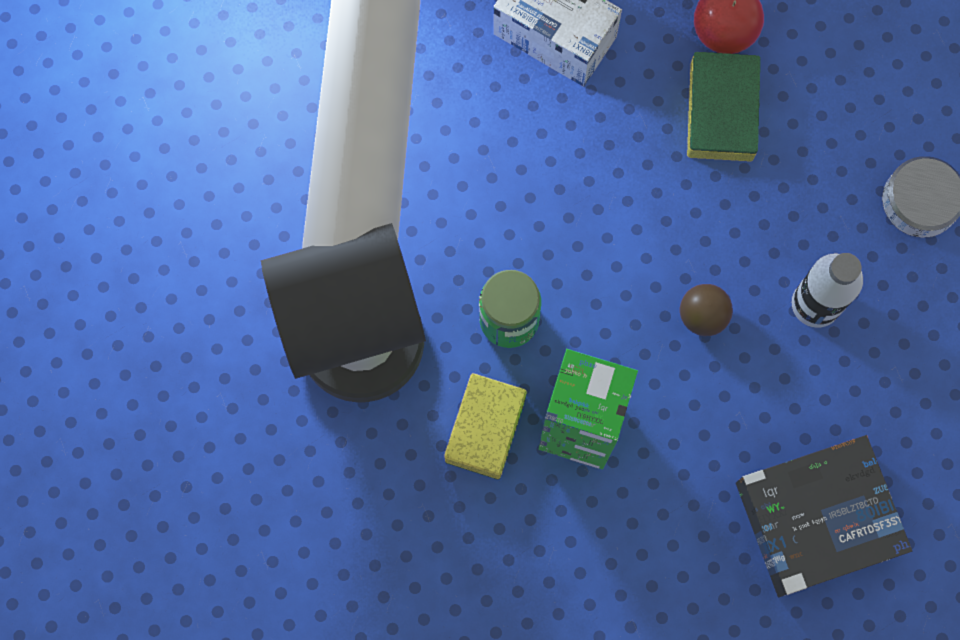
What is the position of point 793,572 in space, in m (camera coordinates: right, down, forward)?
(0.320, 0.258, 1.660)

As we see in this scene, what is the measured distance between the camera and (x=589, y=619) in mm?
1700

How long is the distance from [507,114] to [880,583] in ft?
2.14

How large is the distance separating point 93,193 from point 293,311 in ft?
1.98

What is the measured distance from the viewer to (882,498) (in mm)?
1677

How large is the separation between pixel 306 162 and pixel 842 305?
1.991 feet

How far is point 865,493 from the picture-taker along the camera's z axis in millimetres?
1678

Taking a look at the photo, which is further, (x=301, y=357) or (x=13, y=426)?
(x=13, y=426)

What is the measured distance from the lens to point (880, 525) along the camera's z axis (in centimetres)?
167.0

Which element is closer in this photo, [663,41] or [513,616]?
[513,616]

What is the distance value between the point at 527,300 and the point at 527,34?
0.32 m

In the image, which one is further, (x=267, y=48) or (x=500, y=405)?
(x=267, y=48)

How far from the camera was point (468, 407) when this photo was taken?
1.71 metres

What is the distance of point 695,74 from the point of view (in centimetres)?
180.4

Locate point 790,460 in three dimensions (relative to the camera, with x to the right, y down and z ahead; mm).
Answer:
(323, 146, 1687)

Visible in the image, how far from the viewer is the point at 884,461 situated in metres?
1.74

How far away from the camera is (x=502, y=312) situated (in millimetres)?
1671
